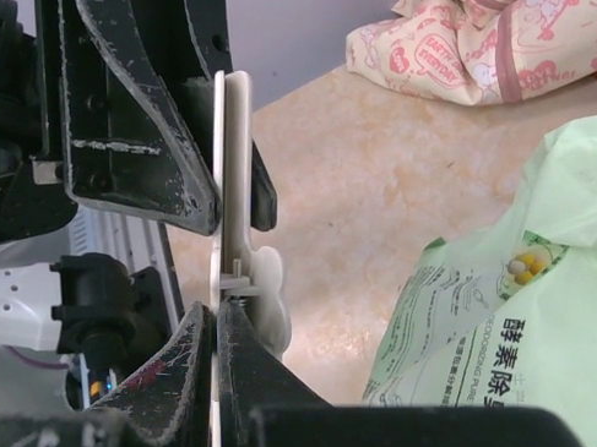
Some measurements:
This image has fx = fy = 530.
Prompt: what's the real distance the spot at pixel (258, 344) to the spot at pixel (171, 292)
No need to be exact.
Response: 50 centimetres.

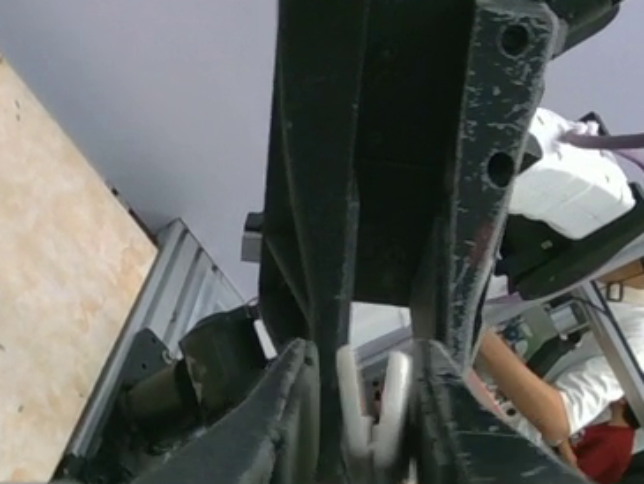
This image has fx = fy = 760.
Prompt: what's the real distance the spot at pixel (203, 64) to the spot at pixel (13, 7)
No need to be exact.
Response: 20 centimetres.

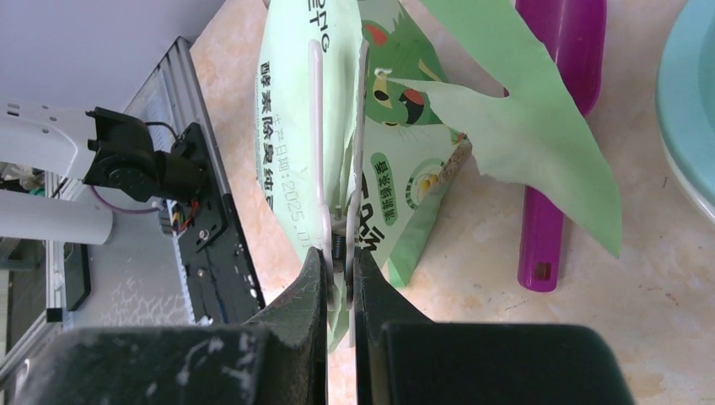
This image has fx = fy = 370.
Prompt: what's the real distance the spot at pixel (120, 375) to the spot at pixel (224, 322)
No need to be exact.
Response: 45 centimetres.

